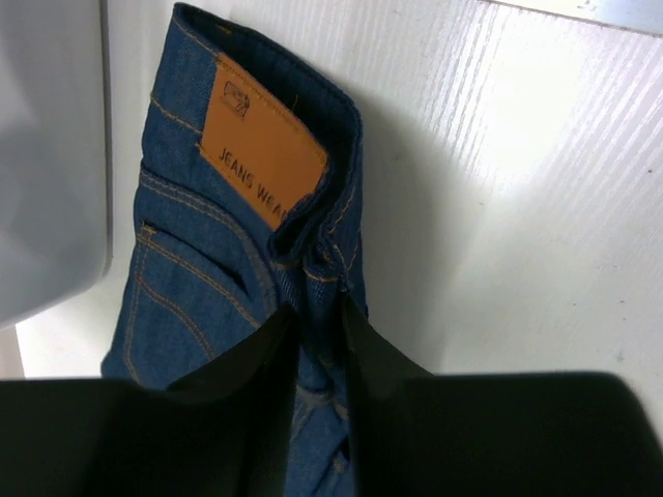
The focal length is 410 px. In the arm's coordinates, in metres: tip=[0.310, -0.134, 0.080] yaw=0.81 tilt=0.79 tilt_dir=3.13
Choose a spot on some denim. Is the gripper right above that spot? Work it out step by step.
Denim: at (210, 271)
Where the gripper would land: (394, 257)
Error right in the image ≈ -0.106 m
Error up in the image ≈ -0.021 m
Image right, in the arm's axes = (cos(yaw), sin(yaw)) = (cos(0.81), sin(0.81)) = (0.689, 0.724)
Image up, in the arm's axes = (-sin(yaw), cos(yaw)) = (-0.724, 0.689)
Move = error right * image right + error up * image up = -0.106 * (0.689, 0.724) + (-0.021) * (-0.724, 0.689) = (-0.058, -0.091) m
Target = tip + move = (0.310, -0.134) + (-0.058, -0.091) = (0.252, -0.225) m
Length of the move = sqrt((-0.058)^2 + (-0.091)^2) = 0.108 m
Lined up (within 0.02 m)? 0.108 >= 0.02, so no
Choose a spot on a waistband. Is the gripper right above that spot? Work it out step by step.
Waistband: at (199, 35)
Where the gripper would land: (394, 257)
Error right in the image ≈ -0.091 m
Error up in the image ≈ 0.103 m
Image right, in the arm's axes = (cos(yaw), sin(yaw)) = (cos(0.81), sin(0.81)) = (0.689, 0.724)
Image up, in the arm's axes = (-sin(yaw), cos(yaw)) = (-0.724, 0.689)
Move = error right * image right + error up * image up = -0.091 * (0.689, 0.724) + 0.103 * (-0.724, 0.689) = (-0.137, 0.005) m
Target = tip + move = (0.310, -0.134) + (-0.137, 0.005) = (0.173, -0.129) m
Length of the move = sqrt((-0.137)^2 + 0.005^2) = 0.137 m
Lined up (within 0.02 m)? 0.137 >= 0.02, so no
